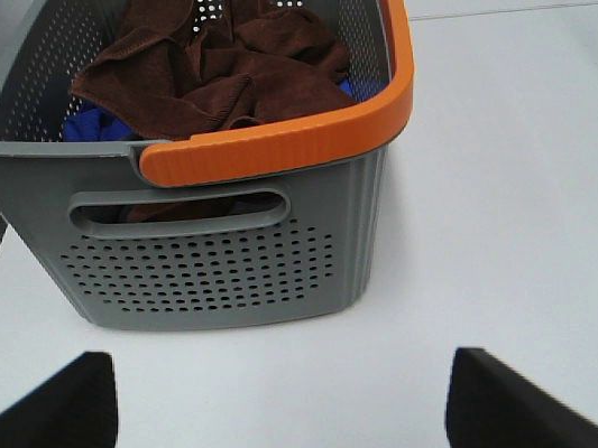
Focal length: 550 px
The lateral shift required before the jaws line up with the grey perforated basket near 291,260 is 0.01 m to the right.
In the wrist view, the vertical jog that puts the tool tip in line with the dark brown towel near 264,64 is 0.05 m up.
Relative to the jaws and in their own frame, the blue cloth near 94,123 is 0.15 m to the left, 0.00 m up and 0.37 m forward.
Relative to the camera, the dark brown towel near 264,64 sits at a depth of 0.48 m.
